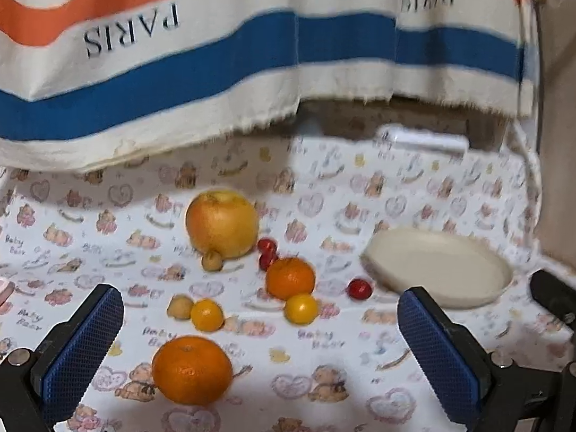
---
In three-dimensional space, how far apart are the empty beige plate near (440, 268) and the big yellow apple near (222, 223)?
278 mm
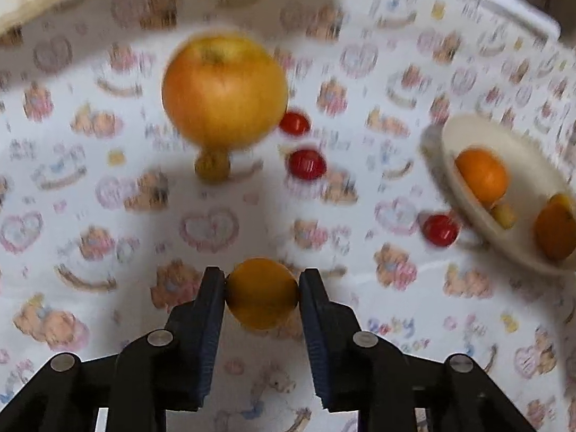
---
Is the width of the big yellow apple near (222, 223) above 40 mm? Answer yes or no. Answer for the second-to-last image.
Yes
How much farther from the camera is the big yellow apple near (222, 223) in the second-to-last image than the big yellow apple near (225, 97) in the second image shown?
172 mm
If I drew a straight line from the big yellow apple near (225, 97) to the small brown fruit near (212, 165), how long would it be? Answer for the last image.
46 mm
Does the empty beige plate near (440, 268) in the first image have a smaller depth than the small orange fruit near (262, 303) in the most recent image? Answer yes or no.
No
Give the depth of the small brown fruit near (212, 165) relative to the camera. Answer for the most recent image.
209 mm
